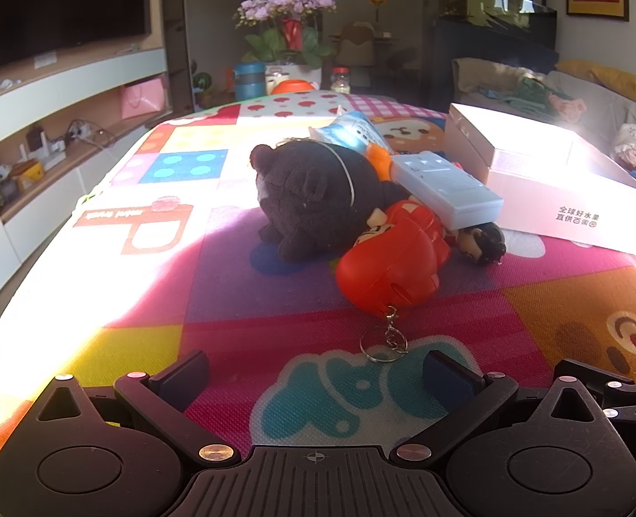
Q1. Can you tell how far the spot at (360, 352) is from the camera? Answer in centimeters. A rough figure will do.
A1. About 16 centimeters.

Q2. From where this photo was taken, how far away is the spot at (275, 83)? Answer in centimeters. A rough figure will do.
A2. Roughly 104 centimeters from the viewpoint.

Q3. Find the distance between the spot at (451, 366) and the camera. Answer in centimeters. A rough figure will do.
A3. 11 centimeters or so.

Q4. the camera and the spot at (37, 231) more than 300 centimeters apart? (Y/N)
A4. N

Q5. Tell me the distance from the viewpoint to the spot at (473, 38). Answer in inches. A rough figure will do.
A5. The spot at (473, 38) sits about 67 inches away.

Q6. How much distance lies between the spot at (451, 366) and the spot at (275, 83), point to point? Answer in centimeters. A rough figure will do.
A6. approx 115 centimeters

